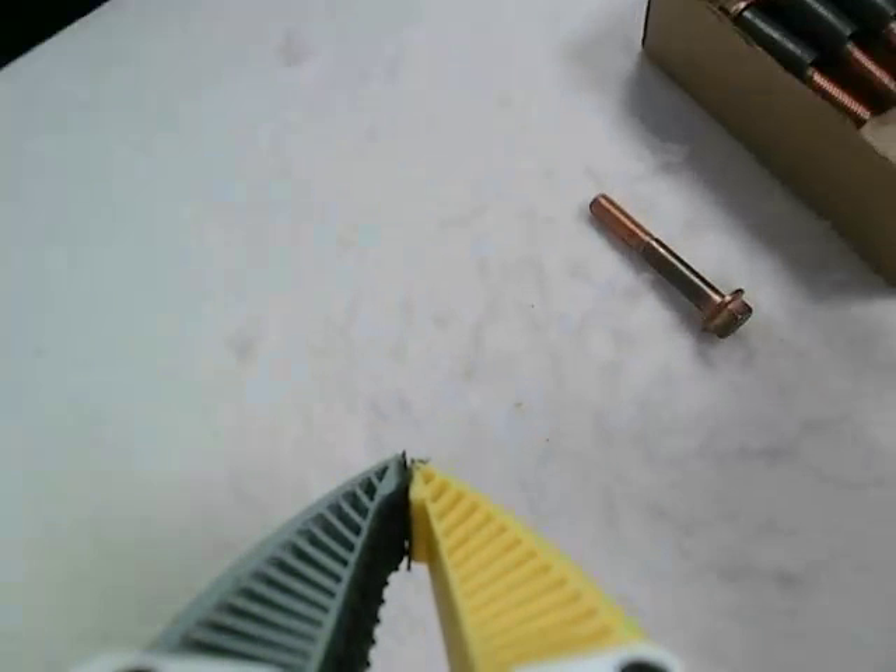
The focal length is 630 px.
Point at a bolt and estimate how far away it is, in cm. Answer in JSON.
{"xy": [668, 266], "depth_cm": 23.5}
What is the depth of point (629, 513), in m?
0.223
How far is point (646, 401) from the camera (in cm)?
23.1
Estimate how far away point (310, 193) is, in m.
0.277
